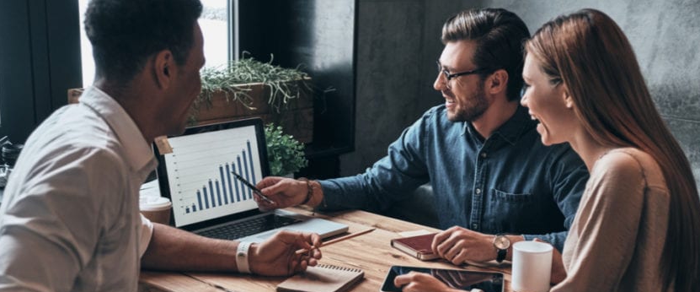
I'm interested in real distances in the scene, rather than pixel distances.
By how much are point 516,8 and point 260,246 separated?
6.39 feet

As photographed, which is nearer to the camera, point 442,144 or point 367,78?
point 442,144

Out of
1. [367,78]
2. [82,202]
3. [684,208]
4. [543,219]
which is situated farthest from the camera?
[367,78]

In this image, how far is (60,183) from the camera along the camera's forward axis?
1057 mm

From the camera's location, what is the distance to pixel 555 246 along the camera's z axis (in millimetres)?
1978

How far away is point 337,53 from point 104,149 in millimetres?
2135

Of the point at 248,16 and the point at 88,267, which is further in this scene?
the point at 248,16

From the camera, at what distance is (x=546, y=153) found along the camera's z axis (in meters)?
2.20

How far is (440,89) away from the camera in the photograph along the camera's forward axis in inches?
94.2

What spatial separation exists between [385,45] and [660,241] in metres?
2.14

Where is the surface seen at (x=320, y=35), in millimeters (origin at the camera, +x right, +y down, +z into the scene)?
(-123, -458, 3257)

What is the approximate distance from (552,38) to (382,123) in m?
2.00

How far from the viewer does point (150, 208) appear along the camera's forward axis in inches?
78.7

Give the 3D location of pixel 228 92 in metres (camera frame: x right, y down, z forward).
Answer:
(-0.44, -0.19, 2.83)

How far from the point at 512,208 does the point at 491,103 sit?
0.32m

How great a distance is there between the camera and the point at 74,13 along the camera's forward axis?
253 cm

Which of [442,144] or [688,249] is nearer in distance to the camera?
[688,249]

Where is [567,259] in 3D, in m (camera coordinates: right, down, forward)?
(0.44, 0.23, 1.57)

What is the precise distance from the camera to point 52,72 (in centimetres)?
252

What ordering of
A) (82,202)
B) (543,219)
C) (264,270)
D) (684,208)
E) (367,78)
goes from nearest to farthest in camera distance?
(82,202)
(684,208)
(264,270)
(543,219)
(367,78)

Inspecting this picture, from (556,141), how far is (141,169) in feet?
2.97

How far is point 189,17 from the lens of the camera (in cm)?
128

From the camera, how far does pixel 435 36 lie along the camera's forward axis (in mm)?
3557
